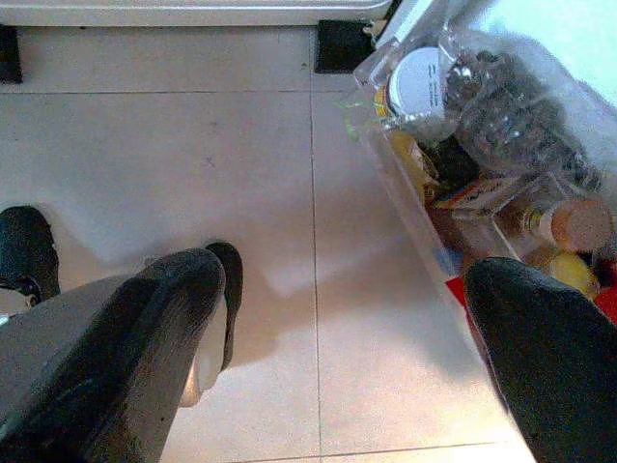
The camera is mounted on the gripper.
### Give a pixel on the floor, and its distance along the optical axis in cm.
(242, 145), 61.0 centimeters

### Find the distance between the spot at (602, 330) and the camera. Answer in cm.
Its depth is about 6.5 centimeters.

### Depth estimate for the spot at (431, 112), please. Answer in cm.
It's roughly 40.8 centimeters from the lens.

